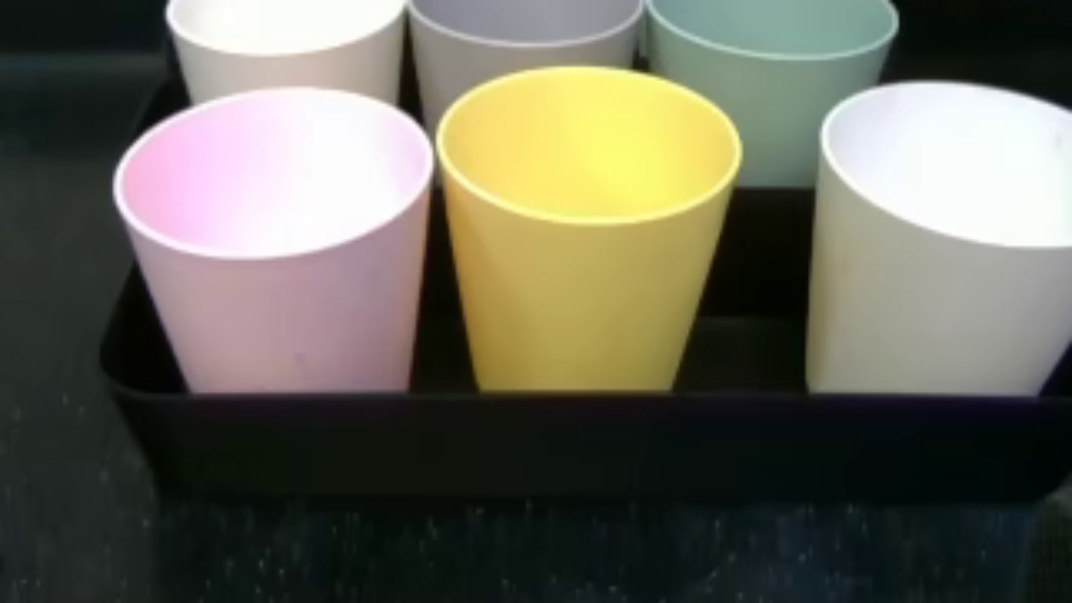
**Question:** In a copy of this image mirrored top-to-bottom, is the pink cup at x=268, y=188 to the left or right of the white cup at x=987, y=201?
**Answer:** Left.

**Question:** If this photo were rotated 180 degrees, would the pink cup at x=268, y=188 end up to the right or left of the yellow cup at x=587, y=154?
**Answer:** Right.

